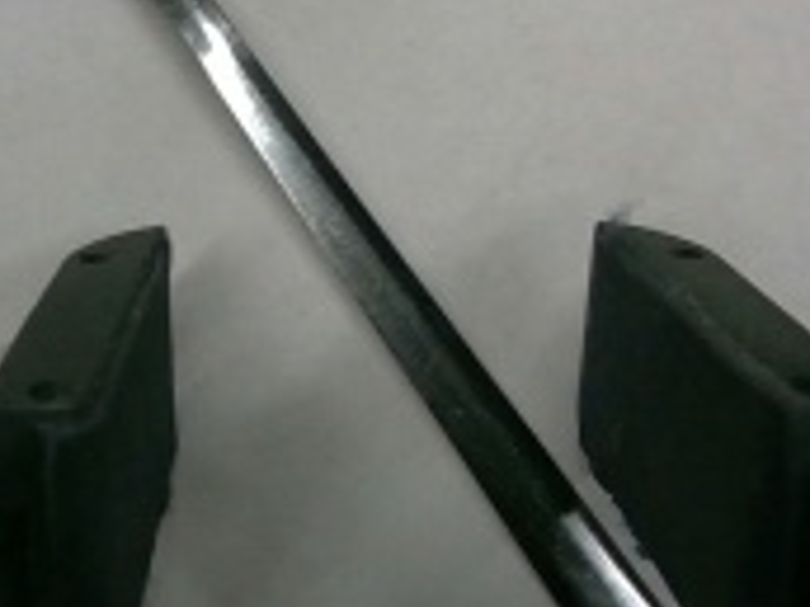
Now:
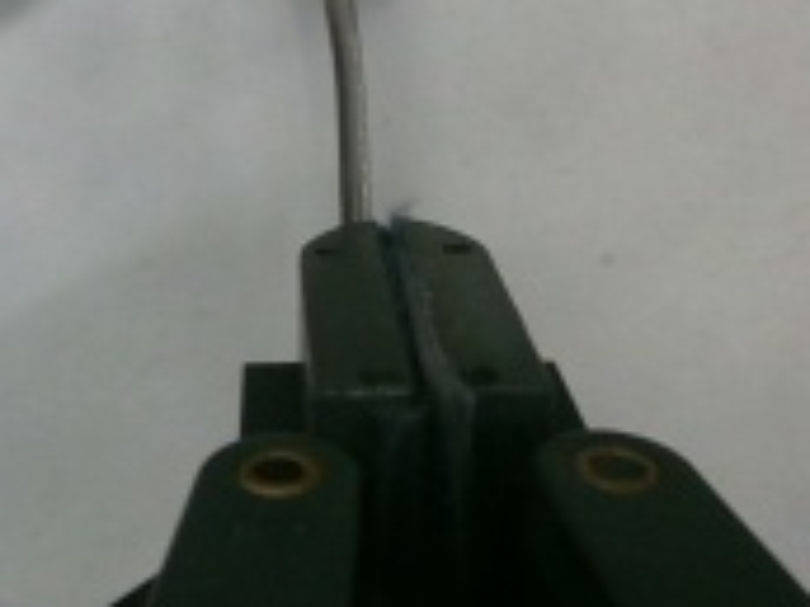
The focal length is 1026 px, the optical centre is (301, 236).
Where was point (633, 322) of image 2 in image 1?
hidden
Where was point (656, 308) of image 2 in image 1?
hidden
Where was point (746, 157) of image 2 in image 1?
[162, 195]
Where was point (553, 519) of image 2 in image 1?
on the gripper
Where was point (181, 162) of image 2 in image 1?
out of view
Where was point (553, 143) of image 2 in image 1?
out of view
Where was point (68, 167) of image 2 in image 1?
out of view
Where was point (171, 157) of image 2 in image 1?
out of view
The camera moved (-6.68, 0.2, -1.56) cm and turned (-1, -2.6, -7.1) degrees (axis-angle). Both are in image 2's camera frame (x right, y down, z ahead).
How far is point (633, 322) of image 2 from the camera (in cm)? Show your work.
Match in image 1: hidden, so can't triangulate
Estimated depth ≈ 12.7 cm
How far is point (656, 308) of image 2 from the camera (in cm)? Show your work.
Match in image 1: hidden, so can't triangulate
Estimated depth ≈ 12.7 cm
